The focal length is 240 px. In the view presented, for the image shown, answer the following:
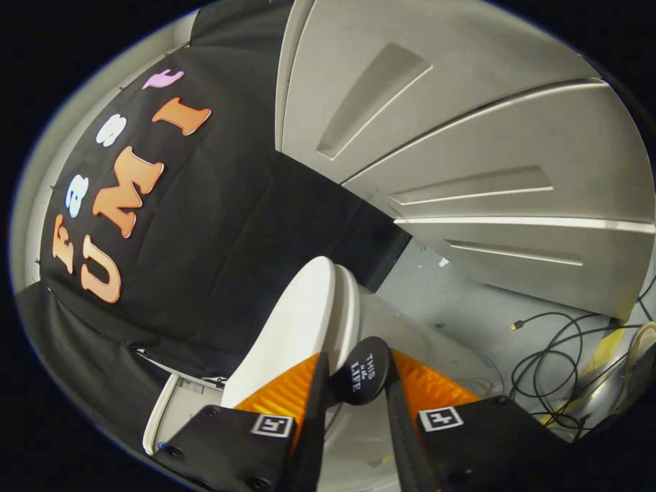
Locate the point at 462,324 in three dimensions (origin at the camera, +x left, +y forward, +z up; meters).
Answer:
(-0.313, 0.462, -0.209)

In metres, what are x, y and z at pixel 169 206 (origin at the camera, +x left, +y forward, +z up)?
(0.659, 0.805, 0.198)

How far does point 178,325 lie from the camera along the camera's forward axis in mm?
993

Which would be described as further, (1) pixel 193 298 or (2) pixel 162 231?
(1) pixel 193 298

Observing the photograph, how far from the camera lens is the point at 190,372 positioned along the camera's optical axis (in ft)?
3.239

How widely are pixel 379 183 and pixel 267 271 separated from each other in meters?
0.832

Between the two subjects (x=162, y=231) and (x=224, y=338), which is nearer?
(x=162, y=231)

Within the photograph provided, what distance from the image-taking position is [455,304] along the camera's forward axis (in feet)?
1.679

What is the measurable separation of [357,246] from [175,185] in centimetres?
87.8

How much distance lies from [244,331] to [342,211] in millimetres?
860

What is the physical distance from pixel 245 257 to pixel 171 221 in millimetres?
378

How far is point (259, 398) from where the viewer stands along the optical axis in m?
0.085

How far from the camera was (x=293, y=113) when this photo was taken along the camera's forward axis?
0.210 metres

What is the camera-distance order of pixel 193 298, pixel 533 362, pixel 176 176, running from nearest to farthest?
pixel 533 362
pixel 176 176
pixel 193 298

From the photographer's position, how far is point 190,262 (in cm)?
90.4

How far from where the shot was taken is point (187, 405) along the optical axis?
342 millimetres

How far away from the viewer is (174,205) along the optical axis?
81.1 centimetres
